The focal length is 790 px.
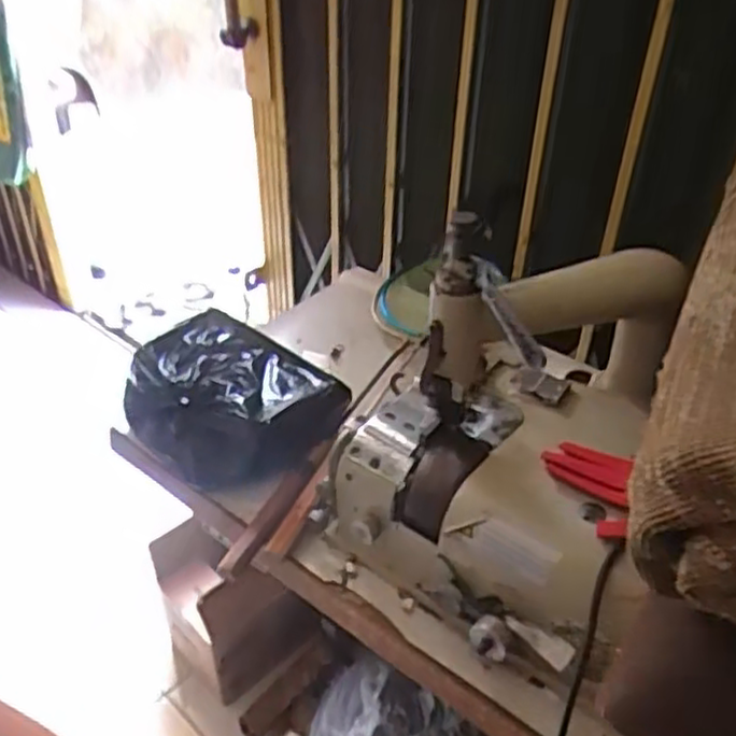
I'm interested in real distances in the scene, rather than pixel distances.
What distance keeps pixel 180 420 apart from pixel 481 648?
0.414 metres

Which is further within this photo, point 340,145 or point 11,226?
point 11,226

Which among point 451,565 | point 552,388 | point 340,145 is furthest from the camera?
point 340,145

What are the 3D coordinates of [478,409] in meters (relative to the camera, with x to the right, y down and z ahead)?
(0.110, 0.041, 0.788)

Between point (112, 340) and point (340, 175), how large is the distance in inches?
47.52

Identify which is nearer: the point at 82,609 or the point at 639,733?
the point at 639,733

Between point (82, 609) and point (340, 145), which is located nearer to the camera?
point (340, 145)

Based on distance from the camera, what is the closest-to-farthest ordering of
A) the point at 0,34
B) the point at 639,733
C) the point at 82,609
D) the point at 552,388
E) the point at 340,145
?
the point at 639,733 → the point at 552,388 → the point at 340,145 → the point at 0,34 → the point at 82,609

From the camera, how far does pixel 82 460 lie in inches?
86.61

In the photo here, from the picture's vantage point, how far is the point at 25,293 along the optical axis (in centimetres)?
227.0

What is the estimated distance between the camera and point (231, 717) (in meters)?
1.402

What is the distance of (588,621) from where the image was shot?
64.6 cm

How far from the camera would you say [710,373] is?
0.479 meters

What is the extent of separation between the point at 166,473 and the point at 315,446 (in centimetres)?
18.3

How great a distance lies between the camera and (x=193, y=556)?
1.368 metres

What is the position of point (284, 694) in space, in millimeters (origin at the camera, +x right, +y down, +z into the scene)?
(-150, 586, 1414)

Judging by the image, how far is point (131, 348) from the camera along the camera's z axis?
2.162 metres

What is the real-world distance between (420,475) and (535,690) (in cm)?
21.8

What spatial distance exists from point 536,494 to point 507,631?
121mm

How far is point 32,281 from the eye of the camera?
2317mm

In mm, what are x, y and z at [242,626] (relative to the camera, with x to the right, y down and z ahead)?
(-219, 452, 1378)

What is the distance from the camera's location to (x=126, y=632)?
202.7 centimetres

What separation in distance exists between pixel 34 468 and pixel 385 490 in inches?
67.80
